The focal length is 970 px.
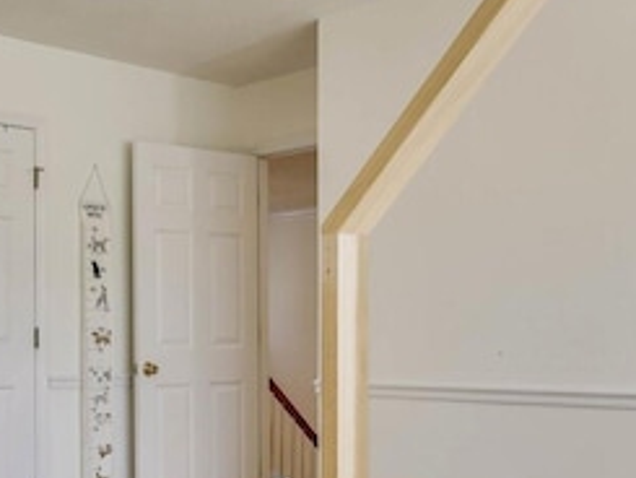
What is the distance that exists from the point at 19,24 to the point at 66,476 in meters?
2.07

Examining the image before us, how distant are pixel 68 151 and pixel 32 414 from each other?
1.27 metres

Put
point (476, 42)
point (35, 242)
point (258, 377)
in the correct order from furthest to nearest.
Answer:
1. point (258, 377)
2. point (35, 242)
3. point (476, 42)

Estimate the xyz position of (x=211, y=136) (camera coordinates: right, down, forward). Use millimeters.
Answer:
(-579, -547, 5290)

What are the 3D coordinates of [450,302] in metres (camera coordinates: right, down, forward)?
(0.49, 0.25, 3.89)

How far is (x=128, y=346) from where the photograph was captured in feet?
15.5

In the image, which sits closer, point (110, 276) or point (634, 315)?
point (634, 315)

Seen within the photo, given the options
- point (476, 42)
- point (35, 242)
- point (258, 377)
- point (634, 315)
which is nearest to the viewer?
point (476, 42)

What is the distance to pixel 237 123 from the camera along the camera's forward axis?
5422 mm

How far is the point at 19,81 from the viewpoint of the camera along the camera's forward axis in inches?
174

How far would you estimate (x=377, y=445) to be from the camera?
3.98m

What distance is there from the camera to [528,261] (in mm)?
3698

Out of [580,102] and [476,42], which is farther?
[580,102]

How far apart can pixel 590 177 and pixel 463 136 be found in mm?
528

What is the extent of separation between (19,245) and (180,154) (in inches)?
39.8

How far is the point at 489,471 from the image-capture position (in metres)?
3.69

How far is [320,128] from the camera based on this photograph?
430 cm

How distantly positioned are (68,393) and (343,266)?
3.41 m

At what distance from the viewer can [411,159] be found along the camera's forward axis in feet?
4.45

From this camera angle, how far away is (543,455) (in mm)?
3563

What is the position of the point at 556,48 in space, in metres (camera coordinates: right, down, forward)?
(0.80, -0.64, 3.70)

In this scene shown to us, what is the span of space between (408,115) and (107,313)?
357 centimetres

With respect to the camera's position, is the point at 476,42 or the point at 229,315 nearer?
the point at 476,42
